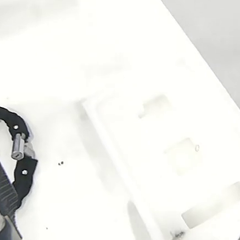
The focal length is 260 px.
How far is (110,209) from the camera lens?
40.6 cm

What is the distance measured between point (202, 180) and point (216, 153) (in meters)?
0.045

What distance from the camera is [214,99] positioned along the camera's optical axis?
40.5 centimetres

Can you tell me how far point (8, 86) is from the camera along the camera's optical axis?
1.725 feet

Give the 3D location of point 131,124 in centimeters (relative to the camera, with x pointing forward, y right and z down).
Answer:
(41.6, 1.6, 0.8)

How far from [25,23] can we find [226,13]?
1.008 m

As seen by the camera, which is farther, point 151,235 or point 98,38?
point 98,38

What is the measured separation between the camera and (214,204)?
13.95 inches

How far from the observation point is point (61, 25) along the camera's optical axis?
557mm

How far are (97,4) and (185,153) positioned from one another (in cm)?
36.5

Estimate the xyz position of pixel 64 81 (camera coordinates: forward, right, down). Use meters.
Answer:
(0.508, -0.105, -0.071)

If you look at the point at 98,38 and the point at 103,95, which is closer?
the point at 103,95

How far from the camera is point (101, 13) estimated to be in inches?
21.59

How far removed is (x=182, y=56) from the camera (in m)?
0.442

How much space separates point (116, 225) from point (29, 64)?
1.146ft

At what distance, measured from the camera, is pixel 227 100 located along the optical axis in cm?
39.8

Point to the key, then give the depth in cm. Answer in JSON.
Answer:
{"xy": [177, 238], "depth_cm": 34.2}
